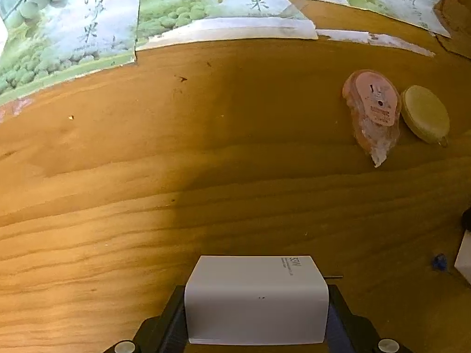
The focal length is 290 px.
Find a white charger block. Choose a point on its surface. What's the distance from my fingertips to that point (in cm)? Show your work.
Where the fingertips would meet: at (253, 293), depth ≈ 13.1 cm
White charger block: at (254, 301), depth ≈ 9.4 cm
Ahead = object depth - fingertip depth = 9.4 - 13.1 = -3.7 cm
Right of the fingertips ≈ 0.0 cm
Down from the fingertips ≈ -0.7 cm
Total distance = sqrt(ahead^2 + right^2 + down^2) = sqrt((-3.7)^2 + 0.0^2 + (-0.7)^2) = 3.8 cm
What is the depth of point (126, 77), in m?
0.176
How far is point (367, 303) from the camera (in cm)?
17.3
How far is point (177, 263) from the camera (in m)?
0.160
